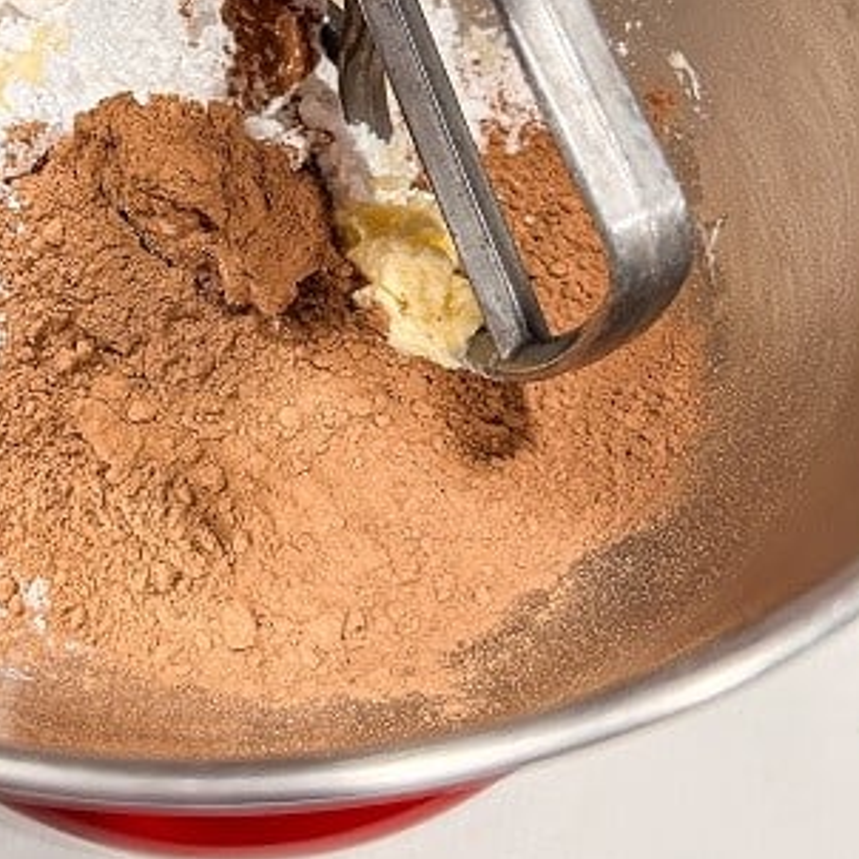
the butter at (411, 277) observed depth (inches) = 23.3
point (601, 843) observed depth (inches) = 23.8
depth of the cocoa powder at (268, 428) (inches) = 22.9
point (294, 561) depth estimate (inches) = 22.0
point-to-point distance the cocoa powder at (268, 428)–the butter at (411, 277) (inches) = 1.9
